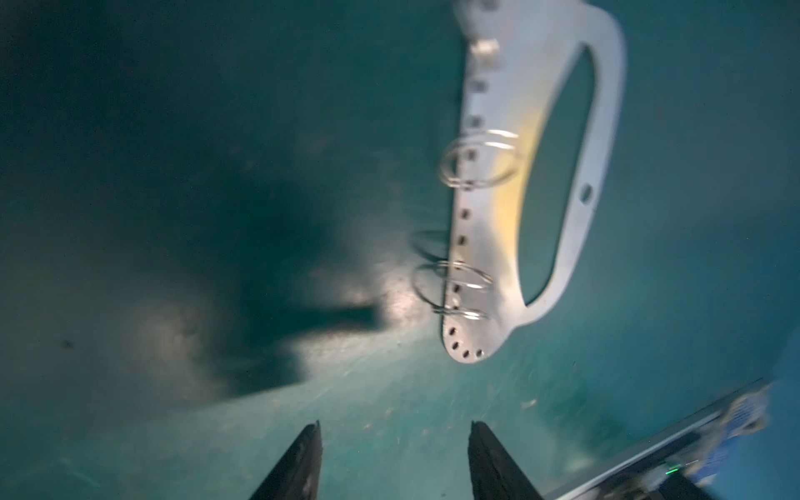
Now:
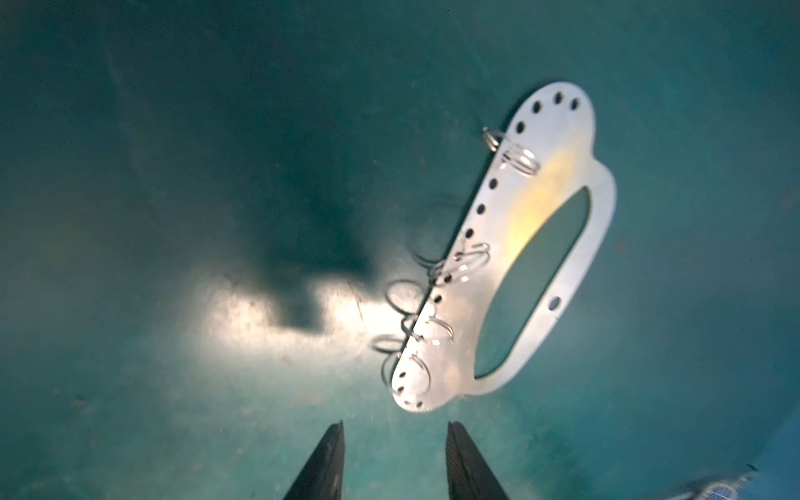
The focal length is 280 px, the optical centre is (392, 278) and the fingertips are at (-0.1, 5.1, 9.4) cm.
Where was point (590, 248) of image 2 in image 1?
[609, 114]
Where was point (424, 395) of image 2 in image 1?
[481, 341]
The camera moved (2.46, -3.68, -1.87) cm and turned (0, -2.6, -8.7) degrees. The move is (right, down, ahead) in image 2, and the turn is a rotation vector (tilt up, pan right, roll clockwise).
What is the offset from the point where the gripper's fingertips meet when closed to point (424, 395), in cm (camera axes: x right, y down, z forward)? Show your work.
In image 1: (481, 341)
Lens distortion: small, but non-square pixels can throw off triangulation
Depth ≈ 15.1 cm
Right of the camera ≈ 1.7 cm
Down from the camera ≈ 5.8 cm
From the fingertips = (right, down, depth) - fingertips = (1.7, 5.8, 15.1) - (-0.1, 5.1, 9.4) = (1.8, 0.7, 5.7) cm
Between the fingers? no
